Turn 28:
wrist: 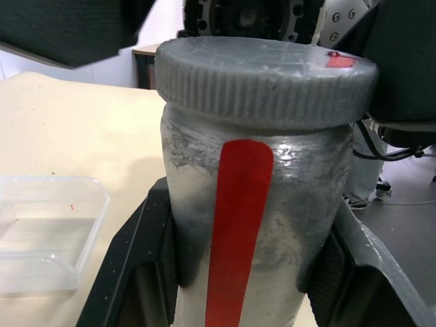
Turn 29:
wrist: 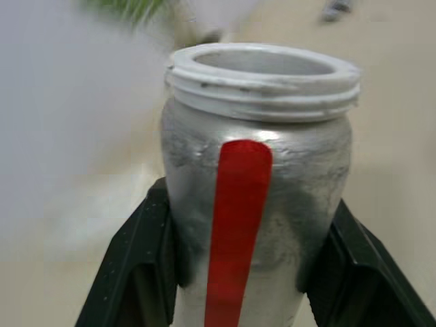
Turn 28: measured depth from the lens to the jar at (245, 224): 2.3 inches.
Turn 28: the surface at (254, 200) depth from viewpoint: 2.2 inches.
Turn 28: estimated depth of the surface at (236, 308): 2.8 inches.
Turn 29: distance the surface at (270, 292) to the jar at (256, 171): 1.3 inches.
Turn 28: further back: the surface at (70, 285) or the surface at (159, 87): The surface at (70, 285).
